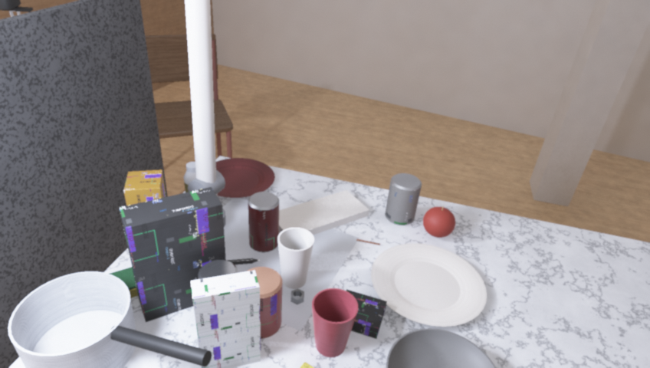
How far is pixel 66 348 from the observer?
758mm

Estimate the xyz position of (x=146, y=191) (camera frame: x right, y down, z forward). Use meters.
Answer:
(-0.336, 0.014, 0.856)

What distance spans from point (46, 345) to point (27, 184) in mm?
357

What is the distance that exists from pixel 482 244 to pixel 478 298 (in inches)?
7.75

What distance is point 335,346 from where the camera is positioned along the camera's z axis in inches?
30.06

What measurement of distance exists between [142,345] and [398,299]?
474 mm

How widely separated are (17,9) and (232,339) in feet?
2.904

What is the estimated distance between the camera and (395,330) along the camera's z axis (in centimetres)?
84.4

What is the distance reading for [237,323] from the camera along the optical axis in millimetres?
699

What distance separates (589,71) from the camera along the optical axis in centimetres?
245.5

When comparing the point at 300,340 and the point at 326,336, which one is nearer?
the point at 326,336

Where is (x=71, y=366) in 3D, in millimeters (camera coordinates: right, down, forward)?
(-371, 268, 666)

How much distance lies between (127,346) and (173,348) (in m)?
0.145

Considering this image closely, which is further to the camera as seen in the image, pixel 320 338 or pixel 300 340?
pixel 300 340

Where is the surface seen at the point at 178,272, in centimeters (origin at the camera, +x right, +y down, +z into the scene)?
(-25.8, 15.5, 79.7)

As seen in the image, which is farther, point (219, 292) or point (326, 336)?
point (326, 336)

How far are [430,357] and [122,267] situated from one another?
24.77 inches

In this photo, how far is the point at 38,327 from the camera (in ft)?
2.501

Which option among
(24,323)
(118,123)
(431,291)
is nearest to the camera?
(24,323)

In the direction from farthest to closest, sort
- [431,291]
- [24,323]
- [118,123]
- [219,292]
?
[118,123] > [431,291] > [24,323] > [219,292]

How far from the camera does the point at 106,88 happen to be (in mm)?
1115

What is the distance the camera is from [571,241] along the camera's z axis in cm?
110.8

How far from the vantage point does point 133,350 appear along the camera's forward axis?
764mm
